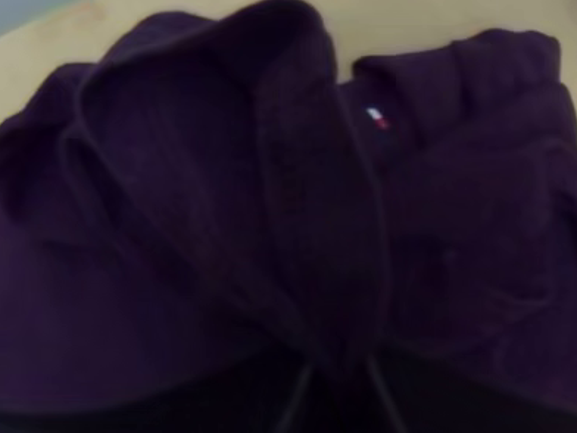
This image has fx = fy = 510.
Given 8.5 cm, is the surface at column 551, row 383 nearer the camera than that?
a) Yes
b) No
b
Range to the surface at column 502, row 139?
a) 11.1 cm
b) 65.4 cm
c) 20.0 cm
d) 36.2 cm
c
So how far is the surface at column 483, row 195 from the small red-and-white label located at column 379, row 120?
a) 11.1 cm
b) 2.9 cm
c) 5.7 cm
c
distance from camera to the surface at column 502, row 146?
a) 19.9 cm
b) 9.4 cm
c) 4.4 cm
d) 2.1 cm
a
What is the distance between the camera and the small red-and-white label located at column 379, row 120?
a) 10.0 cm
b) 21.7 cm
b
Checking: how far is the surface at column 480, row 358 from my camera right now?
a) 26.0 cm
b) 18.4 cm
b
